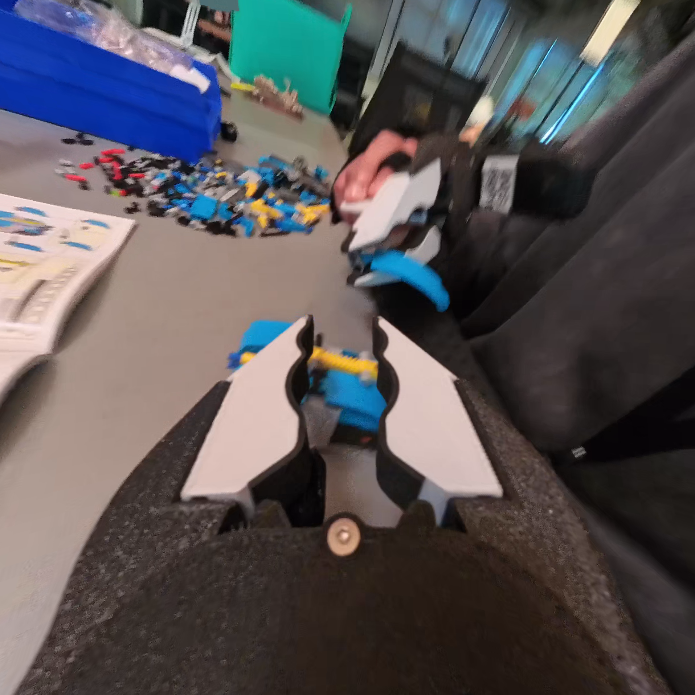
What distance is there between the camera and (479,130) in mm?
3109

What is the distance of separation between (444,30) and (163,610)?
7.242 m

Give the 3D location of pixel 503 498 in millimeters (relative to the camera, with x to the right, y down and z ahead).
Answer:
(33, 32, 62)

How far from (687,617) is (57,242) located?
508 millimetres

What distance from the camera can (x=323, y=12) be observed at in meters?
4.580

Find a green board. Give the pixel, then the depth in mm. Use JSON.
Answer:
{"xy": [286, 51], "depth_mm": 1073}

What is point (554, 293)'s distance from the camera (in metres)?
0.276

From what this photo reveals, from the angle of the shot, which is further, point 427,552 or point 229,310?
point 229,310

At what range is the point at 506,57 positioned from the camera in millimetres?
4799

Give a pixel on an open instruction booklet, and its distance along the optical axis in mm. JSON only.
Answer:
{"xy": [48, 255], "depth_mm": 231}

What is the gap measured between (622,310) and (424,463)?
25.2cm

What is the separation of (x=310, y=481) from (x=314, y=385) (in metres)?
0.061

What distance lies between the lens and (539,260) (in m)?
0.320

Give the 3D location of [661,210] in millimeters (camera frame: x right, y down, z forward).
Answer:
(233, -101, 217)

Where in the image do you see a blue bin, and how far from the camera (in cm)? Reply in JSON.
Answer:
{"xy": [105, 85], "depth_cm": 37.0}

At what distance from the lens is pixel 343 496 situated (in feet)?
0.628

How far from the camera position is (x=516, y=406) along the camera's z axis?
0.920 feet

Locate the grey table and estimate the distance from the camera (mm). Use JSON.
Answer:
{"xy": [169, 319], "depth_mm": 240}

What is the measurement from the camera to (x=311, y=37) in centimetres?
106.0

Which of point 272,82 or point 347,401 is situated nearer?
point 347,401
